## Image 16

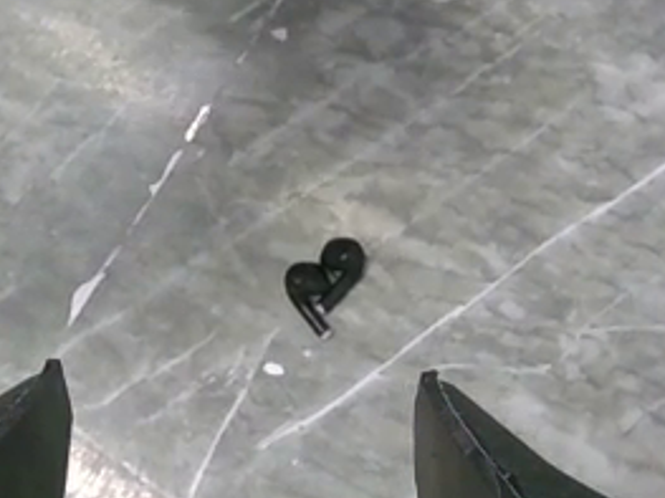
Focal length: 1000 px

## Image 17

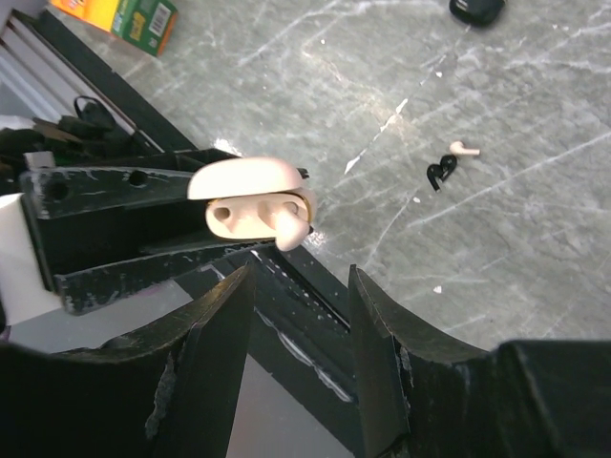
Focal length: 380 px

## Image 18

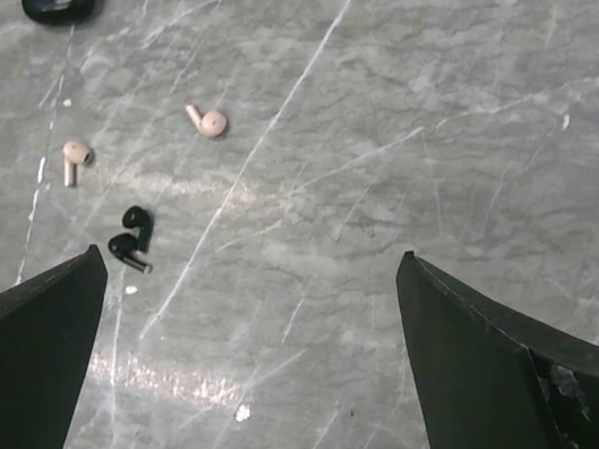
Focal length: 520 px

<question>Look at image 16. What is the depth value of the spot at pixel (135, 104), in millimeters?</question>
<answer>429 millimetres</answer>
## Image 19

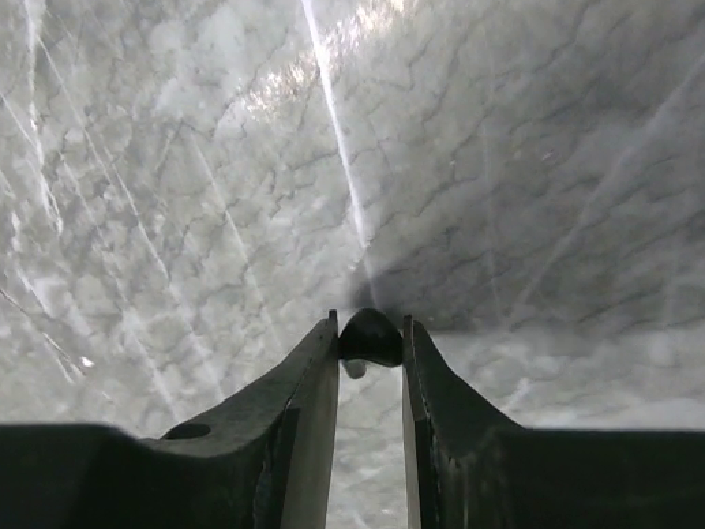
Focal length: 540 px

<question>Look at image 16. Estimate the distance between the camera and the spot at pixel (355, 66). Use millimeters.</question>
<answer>422 millimetres</answer>
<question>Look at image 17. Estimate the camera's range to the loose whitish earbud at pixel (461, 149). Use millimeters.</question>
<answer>405 millimetres</answer>
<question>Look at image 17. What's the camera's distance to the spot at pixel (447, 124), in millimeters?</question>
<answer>419 millimetres</answer>
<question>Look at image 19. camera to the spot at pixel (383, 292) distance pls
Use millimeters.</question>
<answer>150 millimetres</answer>
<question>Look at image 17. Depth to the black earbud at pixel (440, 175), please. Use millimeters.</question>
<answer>420 millimetres</answer>
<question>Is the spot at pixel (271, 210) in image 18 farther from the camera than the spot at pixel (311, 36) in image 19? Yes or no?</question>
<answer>yes</answer>
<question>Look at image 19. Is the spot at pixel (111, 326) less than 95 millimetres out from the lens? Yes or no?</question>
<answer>no</answer>
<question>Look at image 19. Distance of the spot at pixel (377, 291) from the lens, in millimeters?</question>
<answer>151 millimetres</answer>
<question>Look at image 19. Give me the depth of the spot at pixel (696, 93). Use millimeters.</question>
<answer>96 millimetres</answer>
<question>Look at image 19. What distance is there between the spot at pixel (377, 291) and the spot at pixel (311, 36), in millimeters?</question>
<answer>68 millimetres</answer>
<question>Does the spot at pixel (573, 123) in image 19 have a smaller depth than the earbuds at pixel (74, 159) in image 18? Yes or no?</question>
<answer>yes</answer>
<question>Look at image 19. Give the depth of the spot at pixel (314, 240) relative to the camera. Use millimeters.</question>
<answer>150 millimetres</answer>
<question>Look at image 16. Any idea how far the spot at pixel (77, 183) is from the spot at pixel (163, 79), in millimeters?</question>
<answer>58 millimetres</answer>
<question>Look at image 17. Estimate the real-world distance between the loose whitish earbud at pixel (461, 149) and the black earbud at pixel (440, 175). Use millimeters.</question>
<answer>35 millimetres</answer>
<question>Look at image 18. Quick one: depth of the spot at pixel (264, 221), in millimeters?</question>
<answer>333 millimetres</answer>
